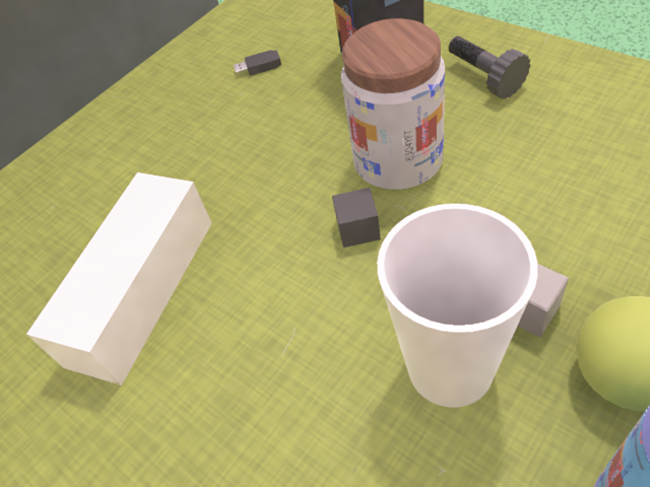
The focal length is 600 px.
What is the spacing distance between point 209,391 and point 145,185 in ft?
0.517

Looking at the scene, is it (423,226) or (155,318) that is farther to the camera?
(155,318)

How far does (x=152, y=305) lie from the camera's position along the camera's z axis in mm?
412

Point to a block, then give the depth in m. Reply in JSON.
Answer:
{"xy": [123, 279], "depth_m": 0.387}

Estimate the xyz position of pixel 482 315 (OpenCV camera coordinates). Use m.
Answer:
(0.092, 0.042, 0.351)

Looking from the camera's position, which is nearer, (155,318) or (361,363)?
(361,363)

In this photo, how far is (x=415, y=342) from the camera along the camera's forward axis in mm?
290

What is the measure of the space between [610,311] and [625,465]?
0.291 ft

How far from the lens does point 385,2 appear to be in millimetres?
452

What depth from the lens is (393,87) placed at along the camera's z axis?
1.262 feet

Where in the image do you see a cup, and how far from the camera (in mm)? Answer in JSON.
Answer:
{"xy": [455, 288], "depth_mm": 348}

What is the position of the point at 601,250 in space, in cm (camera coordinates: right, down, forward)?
(18.6, 0.4, 40.5)

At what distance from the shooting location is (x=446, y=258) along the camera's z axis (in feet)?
1.083

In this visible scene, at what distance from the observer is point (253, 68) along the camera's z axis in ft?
1.876

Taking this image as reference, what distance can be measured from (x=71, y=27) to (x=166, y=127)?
25.5 centimetres

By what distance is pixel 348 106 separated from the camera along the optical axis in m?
0.418

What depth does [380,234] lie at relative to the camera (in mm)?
439

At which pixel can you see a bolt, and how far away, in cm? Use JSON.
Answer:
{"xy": [499, 70], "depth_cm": 48.3}

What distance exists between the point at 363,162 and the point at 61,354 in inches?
9.64

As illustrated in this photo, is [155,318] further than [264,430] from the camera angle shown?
Yes
